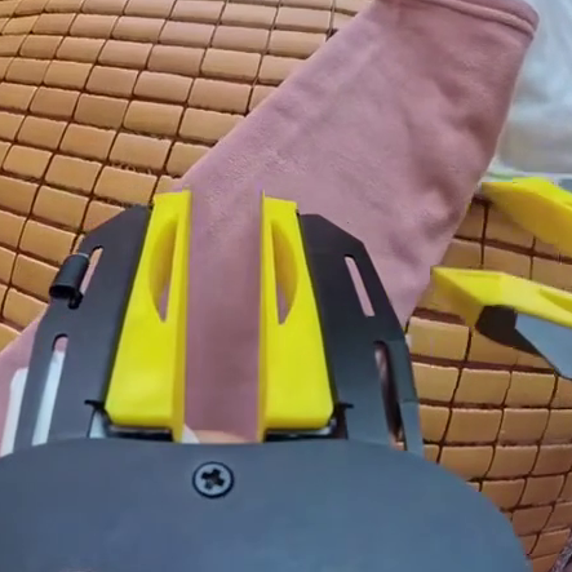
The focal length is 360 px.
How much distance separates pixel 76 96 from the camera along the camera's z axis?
7.96 inches

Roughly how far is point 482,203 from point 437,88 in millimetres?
75

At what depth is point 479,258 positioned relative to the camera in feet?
0.668

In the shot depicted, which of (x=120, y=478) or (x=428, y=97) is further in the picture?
(x=428, y=97)

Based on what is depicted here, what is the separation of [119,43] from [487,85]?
0.836 ft

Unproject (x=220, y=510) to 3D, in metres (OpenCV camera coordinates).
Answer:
(-0.008, 0.034, 0.050)

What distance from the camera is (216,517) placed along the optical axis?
4.9 centimetres

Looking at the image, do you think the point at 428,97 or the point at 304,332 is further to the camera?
the point at 428,97

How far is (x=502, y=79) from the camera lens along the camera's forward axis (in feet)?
0.565

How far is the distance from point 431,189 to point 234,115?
5.01 inches

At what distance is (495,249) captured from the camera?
0.204 m

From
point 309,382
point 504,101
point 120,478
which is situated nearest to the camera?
point 120,478

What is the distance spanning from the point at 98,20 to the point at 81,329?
10.71 inches

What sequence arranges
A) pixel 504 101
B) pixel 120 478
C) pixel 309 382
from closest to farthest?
pixel 120 478 → pixel 309 382 → pixel 504 101

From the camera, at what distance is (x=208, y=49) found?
0.208 metres

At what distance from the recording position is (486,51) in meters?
0.172

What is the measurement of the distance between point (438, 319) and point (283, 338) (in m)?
0.152

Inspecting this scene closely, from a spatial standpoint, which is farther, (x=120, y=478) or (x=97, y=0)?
(x=97, y=0)

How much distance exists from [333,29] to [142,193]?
0.175m

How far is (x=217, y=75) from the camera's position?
0.208m

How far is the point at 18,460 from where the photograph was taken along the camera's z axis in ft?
0.155

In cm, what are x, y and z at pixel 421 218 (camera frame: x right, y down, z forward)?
(7.8, -3.5, 19.9)

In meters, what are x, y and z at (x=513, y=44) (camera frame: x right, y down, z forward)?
(0.144, -0.131, 0.164)
